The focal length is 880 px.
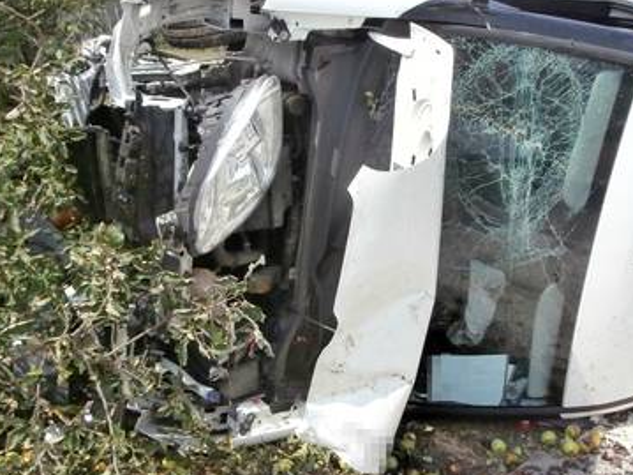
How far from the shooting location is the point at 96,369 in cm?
301

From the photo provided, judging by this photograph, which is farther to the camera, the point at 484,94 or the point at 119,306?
the point at 484,94

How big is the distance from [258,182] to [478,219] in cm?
98

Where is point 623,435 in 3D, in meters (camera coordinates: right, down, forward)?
(1.35, 0.87, 3.90)

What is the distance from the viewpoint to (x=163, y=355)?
3.42 metres

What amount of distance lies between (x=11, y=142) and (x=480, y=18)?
1.81m

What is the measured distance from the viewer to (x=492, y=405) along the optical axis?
12.5 feet

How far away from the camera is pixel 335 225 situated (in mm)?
3202

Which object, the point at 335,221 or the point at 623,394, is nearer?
the point at 335,221

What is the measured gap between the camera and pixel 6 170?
9.45 ft

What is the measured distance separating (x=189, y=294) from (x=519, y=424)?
174 cm

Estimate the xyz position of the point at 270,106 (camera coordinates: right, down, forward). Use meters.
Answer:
(-0.16, -0.46, 3.12)

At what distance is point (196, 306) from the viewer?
2.97 m

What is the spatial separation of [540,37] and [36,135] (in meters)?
1.90

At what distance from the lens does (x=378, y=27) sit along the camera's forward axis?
3163 mm

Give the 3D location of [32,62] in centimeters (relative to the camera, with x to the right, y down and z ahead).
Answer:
(-102, -63, 318)

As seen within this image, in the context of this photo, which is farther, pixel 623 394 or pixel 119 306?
pixel 623 394

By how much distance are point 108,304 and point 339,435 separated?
0.98 meters

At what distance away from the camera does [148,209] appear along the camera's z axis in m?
3.41

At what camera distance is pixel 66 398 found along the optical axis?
11.1ft

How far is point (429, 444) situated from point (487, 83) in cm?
151
